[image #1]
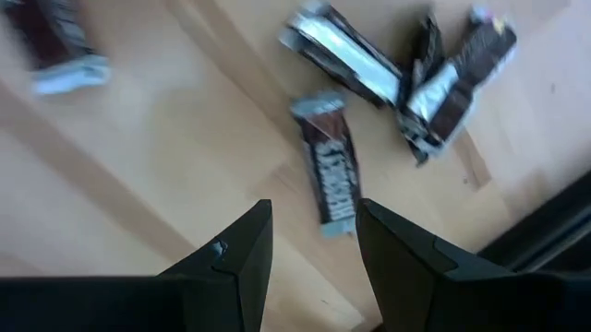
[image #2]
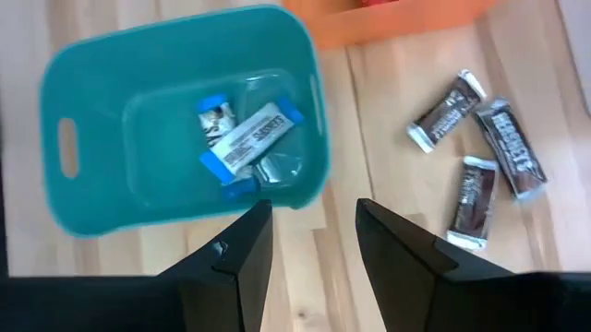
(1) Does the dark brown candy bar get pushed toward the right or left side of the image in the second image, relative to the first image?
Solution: right
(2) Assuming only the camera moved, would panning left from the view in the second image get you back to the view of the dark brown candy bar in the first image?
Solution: no
